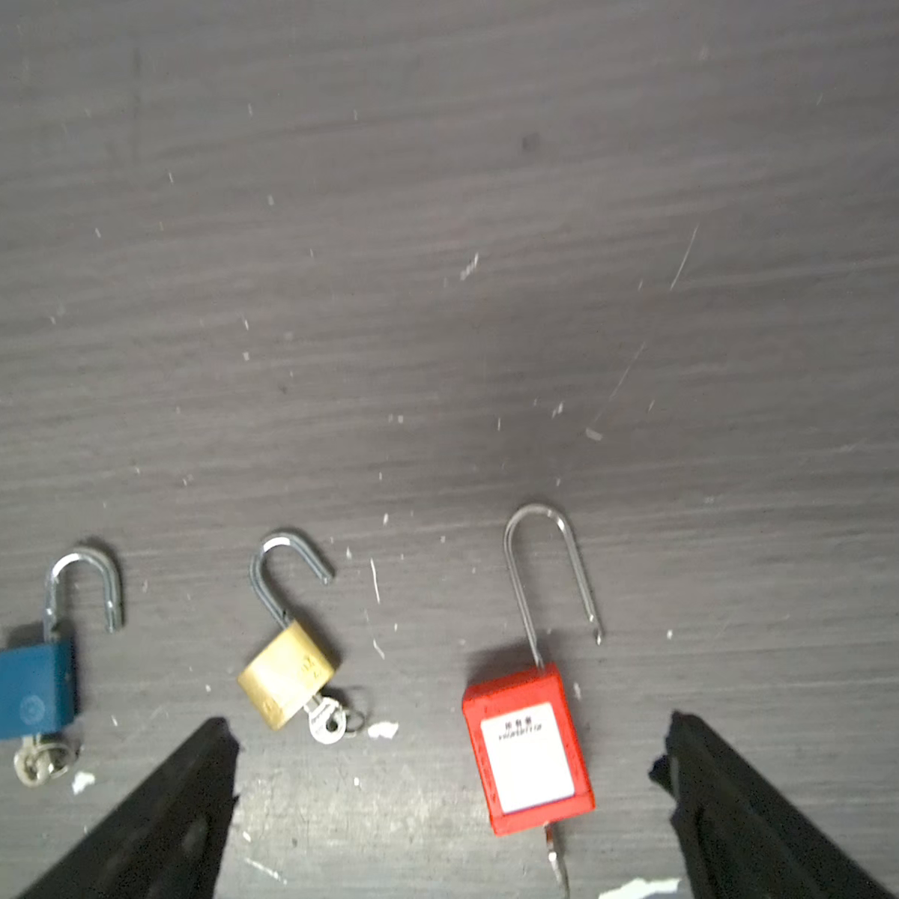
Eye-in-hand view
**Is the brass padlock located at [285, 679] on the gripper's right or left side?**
Left, judging by the image.

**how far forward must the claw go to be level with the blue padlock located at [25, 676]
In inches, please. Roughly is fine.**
4 inches or so.

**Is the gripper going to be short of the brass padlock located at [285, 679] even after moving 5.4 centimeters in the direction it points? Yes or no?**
Yes.

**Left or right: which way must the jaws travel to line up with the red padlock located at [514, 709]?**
Right!

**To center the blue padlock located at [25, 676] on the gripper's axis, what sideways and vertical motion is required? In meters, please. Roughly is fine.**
The sideways and vertical offset from the gripper's axis to the blue padlock located at [25, 676] is 0.18 meters to the left and 0.09 meters down.

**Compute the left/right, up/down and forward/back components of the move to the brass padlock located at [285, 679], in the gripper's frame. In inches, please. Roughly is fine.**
It's 3 inches to the left, 3 inches down and 3 inches forward.

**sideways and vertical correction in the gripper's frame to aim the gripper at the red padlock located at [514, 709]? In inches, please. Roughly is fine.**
Aligning the claw with the red padlock located at [514, 709] in the end effector's frame takes 1 inch to the right and 3 inches down.

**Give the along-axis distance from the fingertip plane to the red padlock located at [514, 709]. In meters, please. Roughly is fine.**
About 0.07 meters, forward only.

